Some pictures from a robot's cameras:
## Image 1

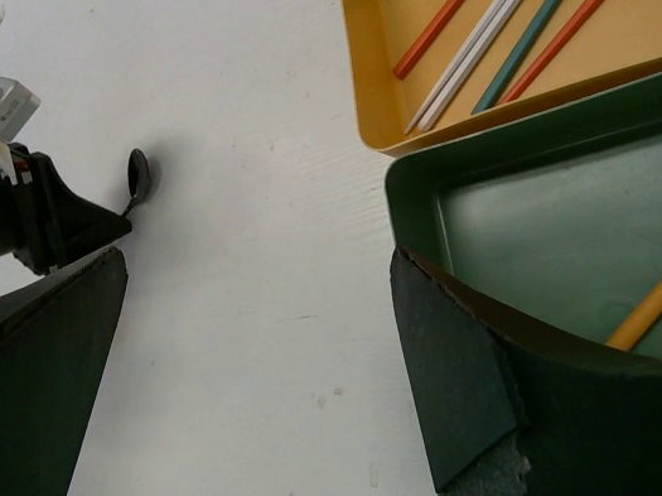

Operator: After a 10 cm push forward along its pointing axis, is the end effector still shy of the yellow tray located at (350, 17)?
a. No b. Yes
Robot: b. Yes
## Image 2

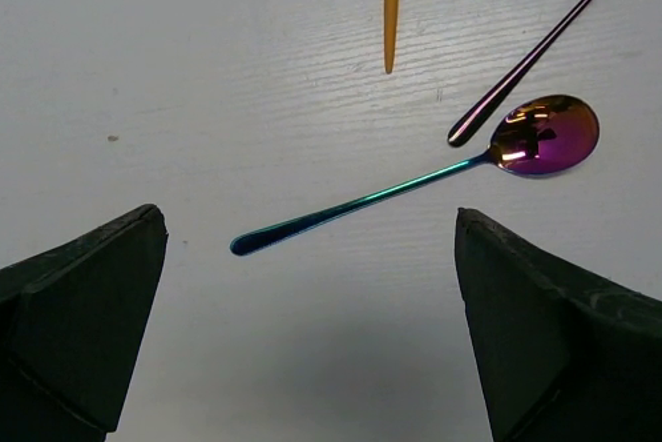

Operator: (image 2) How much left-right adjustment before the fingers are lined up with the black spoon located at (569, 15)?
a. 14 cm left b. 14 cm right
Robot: b. 14 cm right
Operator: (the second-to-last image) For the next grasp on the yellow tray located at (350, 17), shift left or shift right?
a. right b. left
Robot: a. right
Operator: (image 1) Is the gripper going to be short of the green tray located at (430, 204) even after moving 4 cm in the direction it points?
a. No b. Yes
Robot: b. Yes
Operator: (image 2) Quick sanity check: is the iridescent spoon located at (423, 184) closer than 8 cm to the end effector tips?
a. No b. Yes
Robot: a. No
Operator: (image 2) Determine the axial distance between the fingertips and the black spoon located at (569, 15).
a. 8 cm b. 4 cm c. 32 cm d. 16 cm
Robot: d. 16 cm
